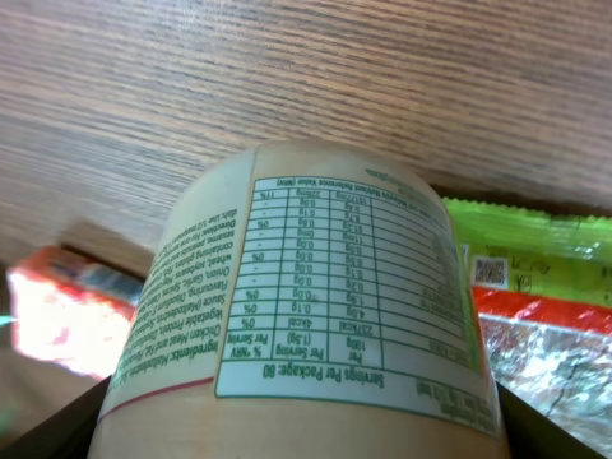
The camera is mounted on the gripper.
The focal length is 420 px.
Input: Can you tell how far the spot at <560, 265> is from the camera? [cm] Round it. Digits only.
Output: 13
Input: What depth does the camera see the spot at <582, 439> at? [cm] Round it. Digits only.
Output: 15
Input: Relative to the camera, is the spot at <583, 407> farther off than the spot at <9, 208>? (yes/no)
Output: No
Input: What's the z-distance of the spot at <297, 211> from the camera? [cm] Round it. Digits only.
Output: 8
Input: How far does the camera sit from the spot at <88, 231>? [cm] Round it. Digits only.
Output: 19
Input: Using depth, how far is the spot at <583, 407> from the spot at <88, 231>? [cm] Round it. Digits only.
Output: 21
